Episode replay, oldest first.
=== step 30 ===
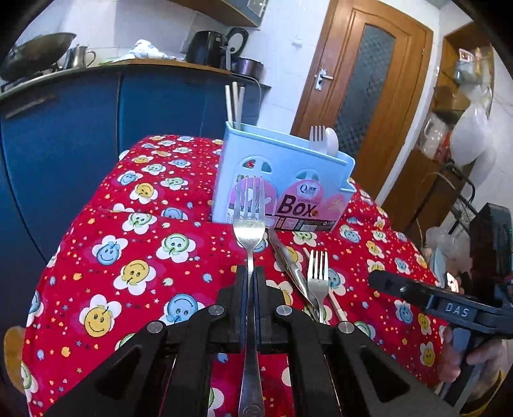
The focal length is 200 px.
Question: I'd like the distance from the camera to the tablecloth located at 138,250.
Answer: 6.9 inches.

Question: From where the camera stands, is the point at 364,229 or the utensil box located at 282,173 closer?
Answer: The utensil box located at 282,173.

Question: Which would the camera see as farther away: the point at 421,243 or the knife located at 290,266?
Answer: The point at 421,243.

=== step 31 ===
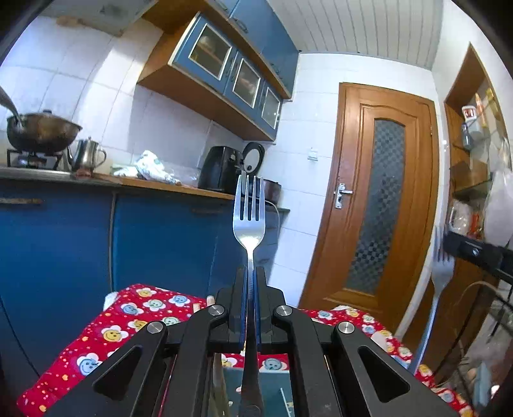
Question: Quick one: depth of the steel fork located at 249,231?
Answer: 5.6 inches.

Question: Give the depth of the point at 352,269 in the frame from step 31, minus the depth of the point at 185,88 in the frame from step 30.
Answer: 24.3 inches.

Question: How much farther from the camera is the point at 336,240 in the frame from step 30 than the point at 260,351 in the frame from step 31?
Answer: 7.8 inches.

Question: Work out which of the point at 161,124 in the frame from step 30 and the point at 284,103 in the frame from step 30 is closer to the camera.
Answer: The point at 161,124 in the frame from step 30.

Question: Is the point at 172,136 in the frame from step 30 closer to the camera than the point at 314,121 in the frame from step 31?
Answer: Yes.

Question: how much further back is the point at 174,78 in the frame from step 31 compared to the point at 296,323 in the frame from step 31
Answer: 25.3 inches.

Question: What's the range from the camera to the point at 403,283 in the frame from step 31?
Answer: 41.7 inches.

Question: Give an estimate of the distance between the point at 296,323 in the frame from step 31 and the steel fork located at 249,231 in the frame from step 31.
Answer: 3.2 inches.

